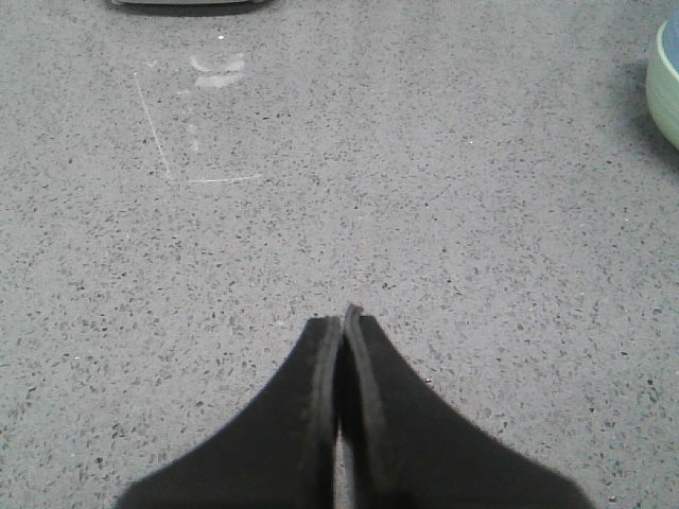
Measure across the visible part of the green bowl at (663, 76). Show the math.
Actual size ≈ 6.4 cm
Edges: (662, 25), (662, 133)
Apparent size = 133 - 25 = 108 px
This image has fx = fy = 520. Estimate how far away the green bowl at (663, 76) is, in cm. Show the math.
Depth = focal length × actual size / apparent size = 520 × 6.4 / 108 = 30.8 cm
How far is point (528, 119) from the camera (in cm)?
35.0
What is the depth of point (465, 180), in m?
0.311
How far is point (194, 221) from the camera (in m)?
0.283
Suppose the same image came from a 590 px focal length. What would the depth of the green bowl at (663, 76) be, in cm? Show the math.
Depth = focal length × actual size / apparent size = 590 × 6.4 / 108 = 35.0 cm
